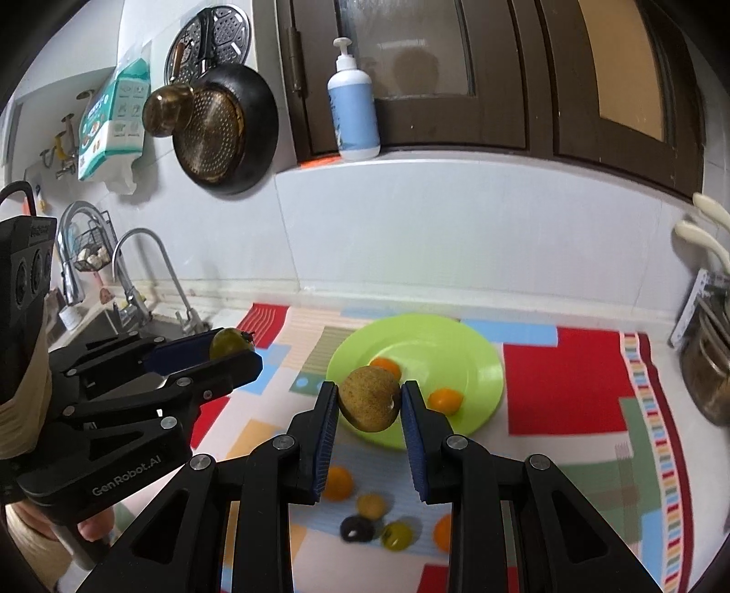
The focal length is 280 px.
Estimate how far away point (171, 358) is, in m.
0.13
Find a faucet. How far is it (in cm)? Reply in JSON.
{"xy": [191, 326], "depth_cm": 47.6}
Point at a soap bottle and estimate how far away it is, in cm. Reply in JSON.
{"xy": [351, 87], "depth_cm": 26.9}
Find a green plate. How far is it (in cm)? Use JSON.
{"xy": [437, 351], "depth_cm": 37.3}
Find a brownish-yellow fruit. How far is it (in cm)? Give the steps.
Position in the image: (371, 390)
Endpoints: (369, 366), (369, 432)
Size in pixels = 432 - 366 = 66 px
Actual size ~ 2.7 cm
Distance from the camera = focal length * actual size / size in pixels = 280 * 2.7 / 66 = 11.5 cm
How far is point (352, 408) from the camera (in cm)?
10.4
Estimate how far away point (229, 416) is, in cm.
32.0
